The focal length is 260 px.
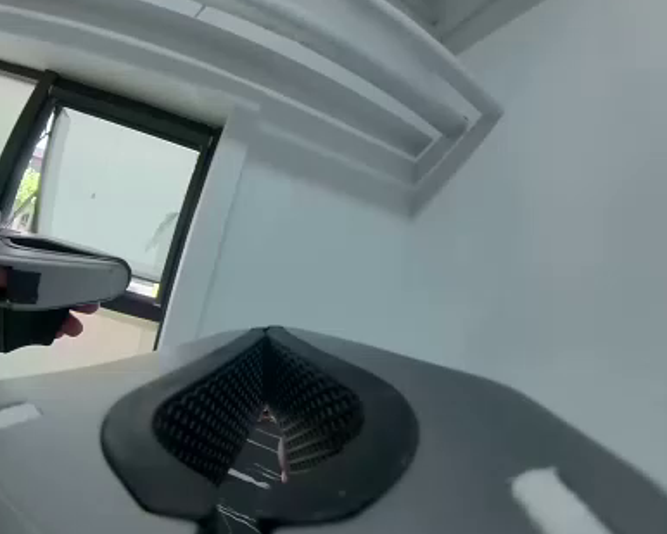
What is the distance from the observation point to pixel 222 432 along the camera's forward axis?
86 millimetres

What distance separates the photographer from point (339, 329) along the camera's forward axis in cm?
123.9

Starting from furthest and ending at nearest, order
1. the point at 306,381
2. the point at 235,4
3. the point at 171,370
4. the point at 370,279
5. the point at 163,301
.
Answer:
1. the point at 370,279
2. the point at 163,301
3. the point at 235,4
4. the point at 306,381
5. the point at 171,370

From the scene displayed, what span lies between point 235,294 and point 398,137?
3.923 feet

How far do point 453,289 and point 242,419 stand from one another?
1200 mm

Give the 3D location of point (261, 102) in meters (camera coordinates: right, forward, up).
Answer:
(-0.272, 0.900, 0.672)

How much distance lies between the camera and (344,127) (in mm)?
1156

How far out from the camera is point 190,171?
1130 mm

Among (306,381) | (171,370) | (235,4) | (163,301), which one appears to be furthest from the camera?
(163,301)

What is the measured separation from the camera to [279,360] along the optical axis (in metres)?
0.10

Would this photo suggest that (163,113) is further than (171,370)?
Yes

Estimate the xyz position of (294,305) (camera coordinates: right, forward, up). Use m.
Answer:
(-0.157, 1.096, -0.160)

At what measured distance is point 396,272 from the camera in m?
1.41

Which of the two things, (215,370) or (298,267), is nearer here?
(215,370)

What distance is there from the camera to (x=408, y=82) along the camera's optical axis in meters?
0.95

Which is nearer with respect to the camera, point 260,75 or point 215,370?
point 215,370

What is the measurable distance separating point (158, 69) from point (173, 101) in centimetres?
19.0

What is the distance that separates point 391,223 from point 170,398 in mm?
1376

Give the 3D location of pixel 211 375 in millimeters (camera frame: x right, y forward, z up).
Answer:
(-36, 76, -36)

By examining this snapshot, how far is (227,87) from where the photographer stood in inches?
30.82

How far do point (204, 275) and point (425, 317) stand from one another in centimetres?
98.2

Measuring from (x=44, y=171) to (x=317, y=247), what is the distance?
4.853ft

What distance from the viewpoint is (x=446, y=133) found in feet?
4.12
